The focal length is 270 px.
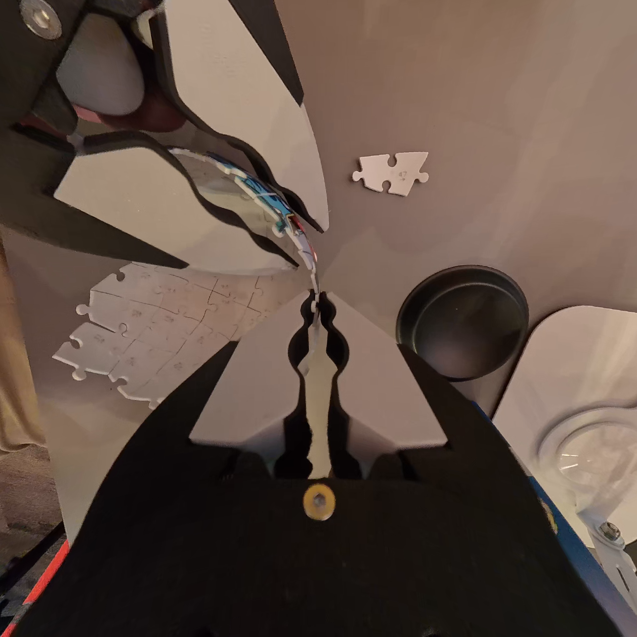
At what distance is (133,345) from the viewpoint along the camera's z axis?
157 millimetres

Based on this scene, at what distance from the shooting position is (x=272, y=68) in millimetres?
81

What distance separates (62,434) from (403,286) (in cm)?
35.5

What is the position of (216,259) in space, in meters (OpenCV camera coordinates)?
(-0.041, -0.024, 0.107)

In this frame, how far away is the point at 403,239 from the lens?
180mm

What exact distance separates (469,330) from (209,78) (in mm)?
190

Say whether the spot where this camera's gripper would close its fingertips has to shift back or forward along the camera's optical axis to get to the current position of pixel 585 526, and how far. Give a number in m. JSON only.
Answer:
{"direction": "forward", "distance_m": 0.093}

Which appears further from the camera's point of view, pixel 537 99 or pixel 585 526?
pixel 585 526

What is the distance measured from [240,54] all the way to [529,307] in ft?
0.70

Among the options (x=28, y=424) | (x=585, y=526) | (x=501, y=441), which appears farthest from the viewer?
(x=28, y=424)

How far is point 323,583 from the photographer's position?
4.1 cm

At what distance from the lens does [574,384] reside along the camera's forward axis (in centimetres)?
20.1

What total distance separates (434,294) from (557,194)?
0.301 feet

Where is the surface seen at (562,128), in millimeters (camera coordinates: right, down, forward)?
(139, -108, 153)

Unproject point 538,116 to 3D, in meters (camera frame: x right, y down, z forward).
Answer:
(0.125, -0.115, 0.152)

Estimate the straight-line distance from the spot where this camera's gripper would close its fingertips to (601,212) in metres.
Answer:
0.18

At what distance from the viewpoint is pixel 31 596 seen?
98.8 centimetres

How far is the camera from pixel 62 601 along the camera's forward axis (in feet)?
0.14

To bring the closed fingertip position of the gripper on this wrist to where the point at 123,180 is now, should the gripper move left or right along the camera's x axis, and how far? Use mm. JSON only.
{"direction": "left", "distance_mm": 57}

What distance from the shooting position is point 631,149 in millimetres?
153

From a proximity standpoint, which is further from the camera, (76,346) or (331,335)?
(76,346)

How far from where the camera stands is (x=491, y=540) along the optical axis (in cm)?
4.5

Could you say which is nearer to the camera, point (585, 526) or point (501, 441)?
point (501, 441)

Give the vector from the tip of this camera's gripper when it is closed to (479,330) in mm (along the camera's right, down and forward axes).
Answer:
(111, 23, 32)

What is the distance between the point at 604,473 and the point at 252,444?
1.000ft

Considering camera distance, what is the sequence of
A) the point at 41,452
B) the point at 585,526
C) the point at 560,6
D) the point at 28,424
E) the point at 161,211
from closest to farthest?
1. the point at 161,211
2. the point at 560,6
3. the point at 585,526
4. the point at 28,424
5. the point at 41,452

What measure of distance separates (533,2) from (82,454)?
19.04 inches
